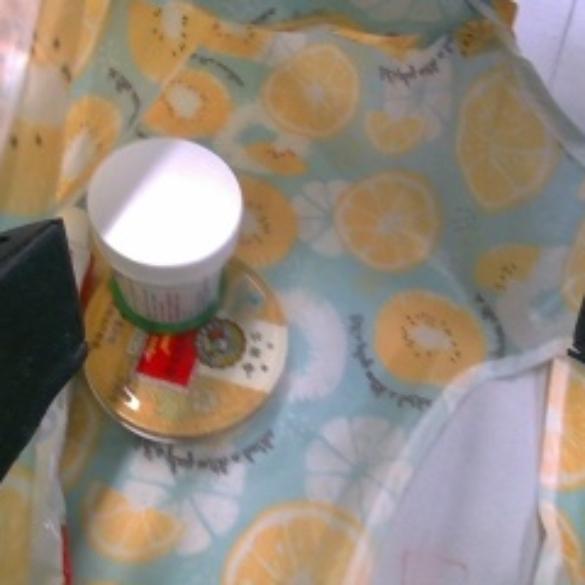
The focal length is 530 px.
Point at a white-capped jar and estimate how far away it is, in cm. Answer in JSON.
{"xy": [164, 196], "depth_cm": 14.0}
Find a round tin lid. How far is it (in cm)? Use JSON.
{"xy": [179, 383], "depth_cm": 17.3}
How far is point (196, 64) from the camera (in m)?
0.268
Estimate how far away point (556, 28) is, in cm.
34.3
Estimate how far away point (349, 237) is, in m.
0.237
